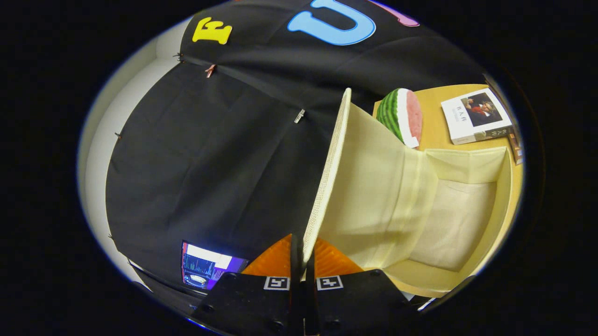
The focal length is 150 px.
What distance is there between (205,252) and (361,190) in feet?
2.435

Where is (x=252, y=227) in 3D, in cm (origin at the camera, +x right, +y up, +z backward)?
(-31.9, -38.6, -87.6)

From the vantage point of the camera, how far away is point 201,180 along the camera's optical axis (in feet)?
2.511

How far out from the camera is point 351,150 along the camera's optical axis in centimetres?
17.6

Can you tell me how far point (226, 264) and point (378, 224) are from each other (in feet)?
2.408

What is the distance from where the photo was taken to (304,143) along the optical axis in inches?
38.78

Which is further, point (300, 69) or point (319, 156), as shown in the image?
point (319, 156)

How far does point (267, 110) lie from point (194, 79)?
2.197 feet

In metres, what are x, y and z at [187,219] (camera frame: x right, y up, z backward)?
(-0.736, -0.331, -0.724)

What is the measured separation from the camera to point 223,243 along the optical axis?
2.633 ft

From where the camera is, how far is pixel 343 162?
170mm

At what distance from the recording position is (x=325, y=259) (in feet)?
0.314

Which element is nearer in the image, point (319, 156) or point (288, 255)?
point (288, 255)

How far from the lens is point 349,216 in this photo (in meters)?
0.172

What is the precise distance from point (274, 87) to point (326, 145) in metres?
0.584

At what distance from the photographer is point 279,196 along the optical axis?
0.938 m

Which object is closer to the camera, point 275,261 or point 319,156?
point 275,261
